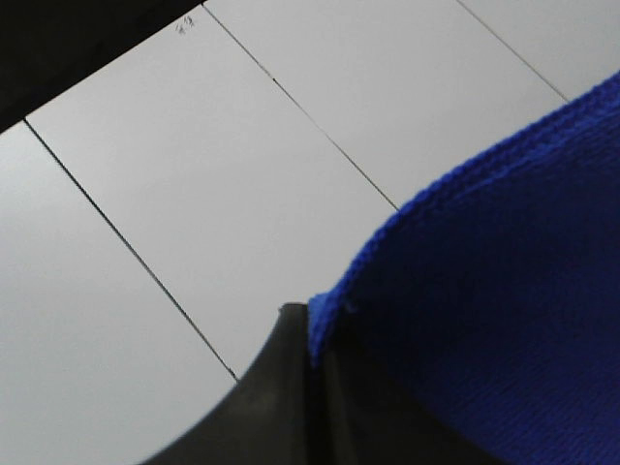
Need depth of the spot at x=315, y=265 from the camera. Report lengths in cm. Round it. Write numbers in words.

Seventy-eight centimetres.

Is the spot at x=426, y=131 more remote from the camera than the spot at x=17, y=368? Yes or no?

Yes.

If you measured straight from the spot at x=289, y=250 to the spot at x=269, y=77 with a ruler, what would you get? Report lengths in cm. Round it. Write numbers in words.

Thirty-three centimetres.

So how far away from us is the spot at x=269, y=77 in this picture? Report lengths in cm. Round it. Write numbers in words.

Eighty-eight centimetres.

Work out how far the spot at x=17, y=368 is from the spot at x=315, y=265. Report lengths in cm. Round it. Write numbers in words.

Forty-six centimetres.

How far is the spot at x=289, y=250 from where the picture was taken? Report lengths in cm. Round it. Write numbers in words.

Seventy-nine centimetres.

